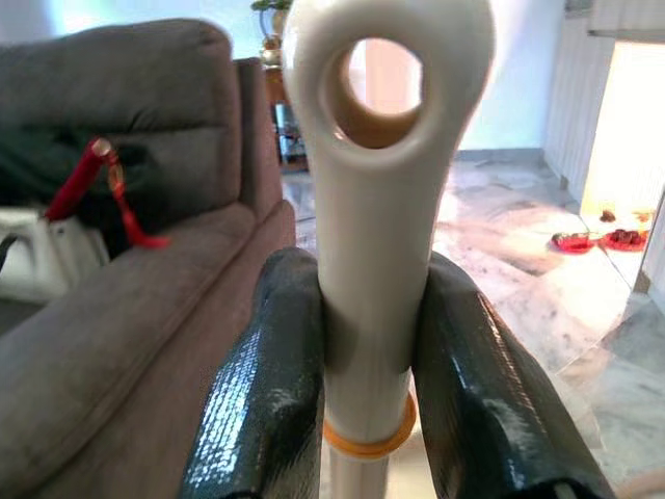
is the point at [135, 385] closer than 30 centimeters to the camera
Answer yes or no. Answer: no
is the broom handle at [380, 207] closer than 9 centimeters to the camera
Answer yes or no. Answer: yes
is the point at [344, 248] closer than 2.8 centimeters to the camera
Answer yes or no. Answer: no
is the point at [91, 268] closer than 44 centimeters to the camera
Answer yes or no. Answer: no
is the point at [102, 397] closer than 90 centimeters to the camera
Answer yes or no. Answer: yes
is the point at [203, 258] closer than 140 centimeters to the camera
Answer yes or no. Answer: yes
